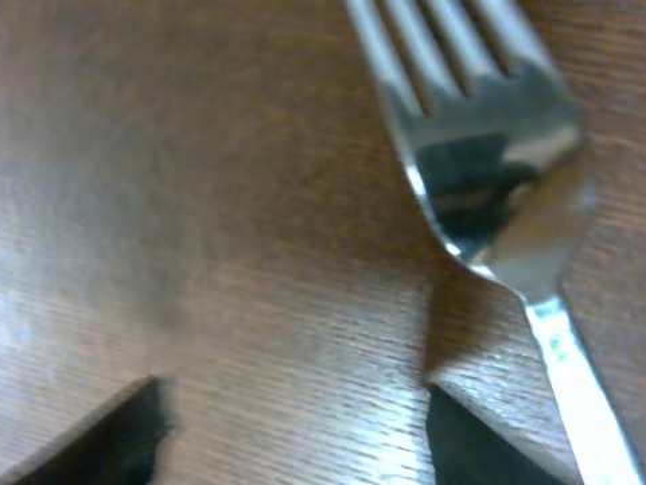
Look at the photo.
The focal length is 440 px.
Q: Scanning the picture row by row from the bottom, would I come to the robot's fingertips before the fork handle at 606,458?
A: no
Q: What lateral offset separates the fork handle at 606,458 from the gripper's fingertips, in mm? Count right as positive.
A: 73
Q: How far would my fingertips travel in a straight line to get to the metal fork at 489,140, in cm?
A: 6.5
